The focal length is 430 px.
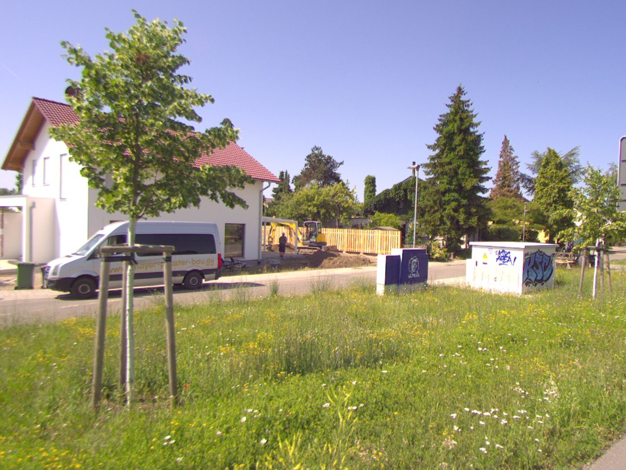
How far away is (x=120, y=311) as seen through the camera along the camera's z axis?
10553 mm

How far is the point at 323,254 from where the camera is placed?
95.7ft

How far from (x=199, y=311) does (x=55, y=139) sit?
6837mm

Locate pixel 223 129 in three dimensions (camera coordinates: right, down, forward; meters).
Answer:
(-1.08, -1.23, 5.23)

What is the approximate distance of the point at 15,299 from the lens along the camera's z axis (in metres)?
14.6

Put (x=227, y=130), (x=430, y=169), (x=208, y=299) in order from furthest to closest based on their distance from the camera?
1. (x=430, y=169)
2. (x=208, y=299)
3. (x=227, y=130)

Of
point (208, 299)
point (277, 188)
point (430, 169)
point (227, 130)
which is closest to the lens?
point (227, 130)

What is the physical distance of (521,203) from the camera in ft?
149

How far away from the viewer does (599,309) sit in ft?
25.0

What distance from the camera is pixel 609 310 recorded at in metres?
7.21

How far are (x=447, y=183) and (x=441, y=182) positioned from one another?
66 cm

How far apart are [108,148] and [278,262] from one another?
21.7 metres

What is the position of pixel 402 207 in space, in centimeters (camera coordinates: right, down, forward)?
(897, -267, 4198)

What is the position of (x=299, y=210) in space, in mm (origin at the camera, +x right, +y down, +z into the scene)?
(-1138, -2104, 38939)

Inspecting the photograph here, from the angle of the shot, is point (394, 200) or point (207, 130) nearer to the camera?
point (207, 130)

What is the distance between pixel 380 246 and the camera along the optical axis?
33467 mm

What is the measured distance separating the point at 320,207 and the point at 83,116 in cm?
3467

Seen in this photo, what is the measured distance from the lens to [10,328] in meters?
9.43

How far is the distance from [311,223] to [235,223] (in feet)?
30.0

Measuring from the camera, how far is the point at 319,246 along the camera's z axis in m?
34.1

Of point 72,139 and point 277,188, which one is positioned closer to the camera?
point 72,139

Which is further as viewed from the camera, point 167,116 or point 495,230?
point 495,230

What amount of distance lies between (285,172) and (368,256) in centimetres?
3745
